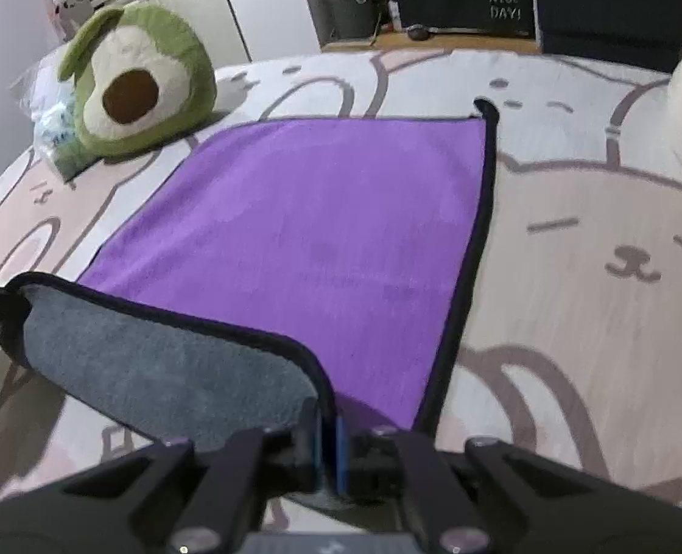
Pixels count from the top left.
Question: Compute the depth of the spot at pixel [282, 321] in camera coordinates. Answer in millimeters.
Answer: 256 millimeters

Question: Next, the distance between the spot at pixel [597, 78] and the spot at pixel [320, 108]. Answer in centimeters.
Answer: 29.6 centimeters

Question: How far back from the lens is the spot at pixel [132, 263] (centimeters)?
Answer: 32.5 centimeters

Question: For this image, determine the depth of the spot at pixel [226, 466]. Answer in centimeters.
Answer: 7.9 centimeters

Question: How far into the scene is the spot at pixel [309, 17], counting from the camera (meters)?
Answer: 1.948 meters

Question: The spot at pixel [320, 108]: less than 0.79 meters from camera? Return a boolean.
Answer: True

